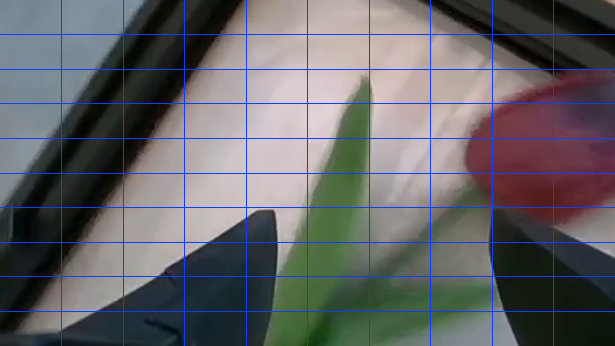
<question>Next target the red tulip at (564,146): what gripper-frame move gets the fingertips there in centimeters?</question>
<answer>5.0 cm to the right, 0.8 cm up and 3.0 cm forward to reach the red tulip at (564,146).</answer>
